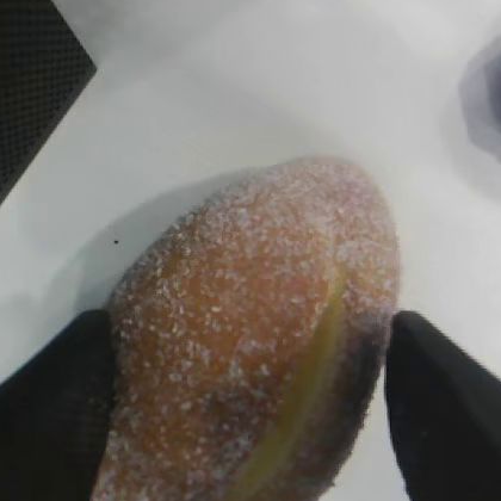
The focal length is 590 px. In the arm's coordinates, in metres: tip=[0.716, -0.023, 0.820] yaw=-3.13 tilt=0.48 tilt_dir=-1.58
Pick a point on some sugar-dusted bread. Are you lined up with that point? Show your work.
Sugar-dusted bread: at (251, 316)
Going straight down, the gripper lands at: (250, 357)
Gap right in the image ≈ 0.000 m
Gap up in the image ≈ 0.009 m
Image right, in the arm's axes = (cos(yaw), sin(yaw)) = (cos(-3.13), sin(-3.13)) = (-1.000, -0.012)
Image up, in the arm's axes = (-sin(yaw), cos(yaw)) = (0.012, -1.000)
Move = gap right * image right + gap up * image up = 0.000 * (-1.000, -0.012) + 0.009 * (0.012, -1.000) = (0.000, -0.009) m
New position = tip + move = (0.716, -0.023) + (0.000, -0.009) = (0.716, -0.032) m
Length of the move = sqrt(0.000^2 + (-0.009)^2) = 0.009 m
Lined up (within 0.02 m)? 0.009 < 0.02, so yes
